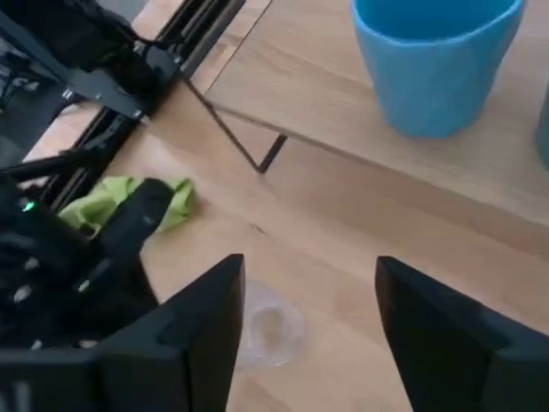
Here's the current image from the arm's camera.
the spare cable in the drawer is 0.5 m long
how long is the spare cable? 0.5 m
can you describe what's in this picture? a black gripper hovers over a light wood table with a clear plastic item, a green cloth, another dark robot arm and a blue cup on a raised wooden shelf.
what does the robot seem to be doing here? reaching toward items on a table
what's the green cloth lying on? the wooden table
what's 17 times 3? 51
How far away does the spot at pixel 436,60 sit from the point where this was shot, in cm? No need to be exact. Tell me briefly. About 19 cm.
